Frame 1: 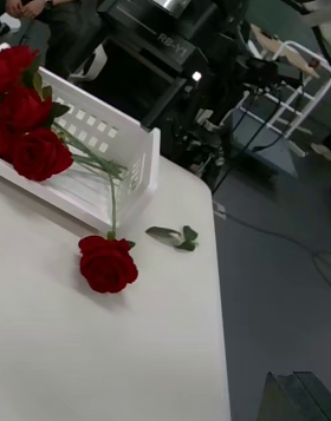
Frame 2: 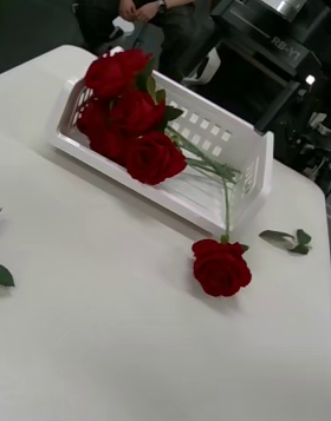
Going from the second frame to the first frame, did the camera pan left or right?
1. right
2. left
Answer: 1
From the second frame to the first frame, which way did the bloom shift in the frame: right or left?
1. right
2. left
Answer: 2
